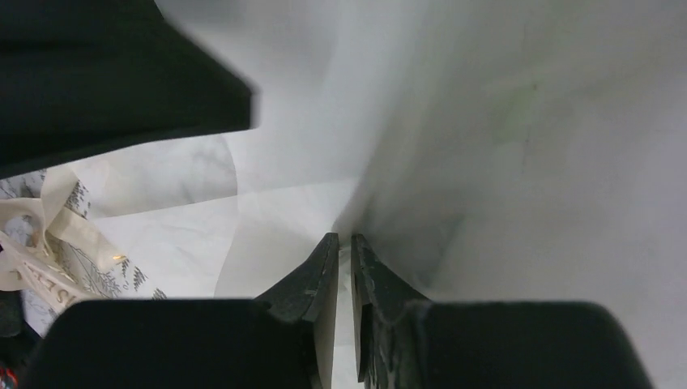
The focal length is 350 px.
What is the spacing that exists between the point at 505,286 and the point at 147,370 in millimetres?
127

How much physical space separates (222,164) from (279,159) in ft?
0.130

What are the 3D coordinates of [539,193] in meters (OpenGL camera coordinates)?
(0.064, 0.002, -0.116)

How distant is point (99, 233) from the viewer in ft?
0.766

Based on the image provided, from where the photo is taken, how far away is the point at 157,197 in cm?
20.1

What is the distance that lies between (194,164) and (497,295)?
0.513 ft

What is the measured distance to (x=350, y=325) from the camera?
0.528 ft

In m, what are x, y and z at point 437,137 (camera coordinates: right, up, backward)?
(0.032, 0.022, -0.125)

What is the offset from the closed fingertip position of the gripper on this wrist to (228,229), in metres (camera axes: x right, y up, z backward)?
(-0.060, 0.002, -0.028)

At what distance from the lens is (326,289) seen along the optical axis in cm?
10.2

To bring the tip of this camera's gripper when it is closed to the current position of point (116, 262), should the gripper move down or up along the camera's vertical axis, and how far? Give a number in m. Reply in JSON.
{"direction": "down", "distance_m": 0.024}

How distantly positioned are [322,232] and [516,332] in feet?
0.418

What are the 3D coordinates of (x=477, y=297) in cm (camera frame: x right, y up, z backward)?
(5.1, -3.9, -13.6)

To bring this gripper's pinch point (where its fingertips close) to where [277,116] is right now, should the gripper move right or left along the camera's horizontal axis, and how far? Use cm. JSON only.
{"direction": "left", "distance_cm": 2.9}

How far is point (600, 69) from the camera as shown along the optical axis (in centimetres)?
10.1

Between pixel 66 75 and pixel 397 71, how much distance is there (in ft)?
0.309

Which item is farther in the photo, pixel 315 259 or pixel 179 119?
pixel 315 259

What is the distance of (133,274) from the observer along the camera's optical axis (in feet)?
0.750

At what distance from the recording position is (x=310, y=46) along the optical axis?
5.34 inches

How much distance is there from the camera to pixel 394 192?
0.137 metres

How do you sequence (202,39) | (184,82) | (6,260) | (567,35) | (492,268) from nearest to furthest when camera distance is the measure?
(184,82)
(567,35)
(492,268)
(202,39)
(6,260)

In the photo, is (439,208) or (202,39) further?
(202,39)

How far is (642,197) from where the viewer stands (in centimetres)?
10.5

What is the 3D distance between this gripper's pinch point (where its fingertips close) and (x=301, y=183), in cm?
3.1

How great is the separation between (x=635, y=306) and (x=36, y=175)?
350 millimetres

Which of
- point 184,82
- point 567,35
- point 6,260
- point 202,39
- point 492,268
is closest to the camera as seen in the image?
point 184,82

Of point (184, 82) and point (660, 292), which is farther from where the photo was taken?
point (660, 292)
